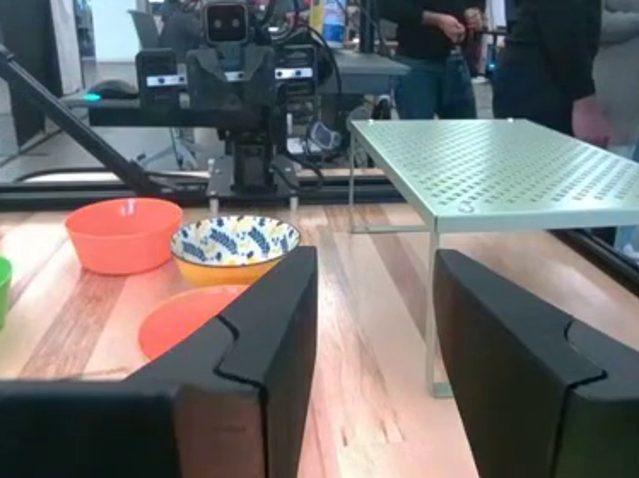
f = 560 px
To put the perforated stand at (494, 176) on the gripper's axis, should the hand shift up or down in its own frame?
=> Down.
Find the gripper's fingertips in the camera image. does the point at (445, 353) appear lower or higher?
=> Lower.
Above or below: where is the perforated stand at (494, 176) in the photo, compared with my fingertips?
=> Above.
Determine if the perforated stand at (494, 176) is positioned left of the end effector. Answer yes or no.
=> No.
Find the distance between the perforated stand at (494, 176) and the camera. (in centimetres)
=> About 43.4 cm.
